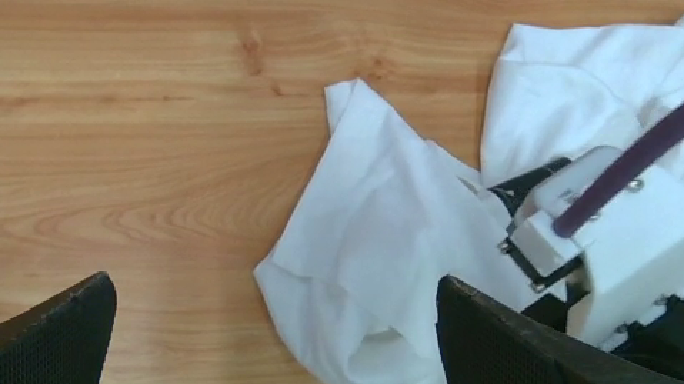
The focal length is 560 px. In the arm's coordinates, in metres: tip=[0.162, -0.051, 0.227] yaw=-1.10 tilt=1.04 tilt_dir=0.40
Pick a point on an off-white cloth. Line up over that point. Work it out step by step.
Off-white cloth: pixel (390, 217)
Spot straight below the gripper: (233, 305)
Offset right in the picture: about 0.096 m
Offset up in the picture: about 0.056 m
Picture right, in the arm's axes = (cos(yaw), sin(yaw)) = (cos(-1.10), sin(-1.10)) = (0.454, -0.891)
Picture up, in the arm's axes = (-sin(yaw), cos(yaw)) = (0.891, 0.454)
Move = offset right * picture right + offset up * picture up = 0.096 * (0.454, -0.891) + 0.056 * (0.891, 0.454) = (0.093, -0.060) m
Target = tip + move = (0.162, -0.051) + (0.093, -0.060) = (0.255, -0.111) m
Distance to move = sqrt(0.093^2 + (-0.060)^2) = 0.111 m
Lined up to begin with (within 0.02 m)? 0.111 >= 0.02, so no
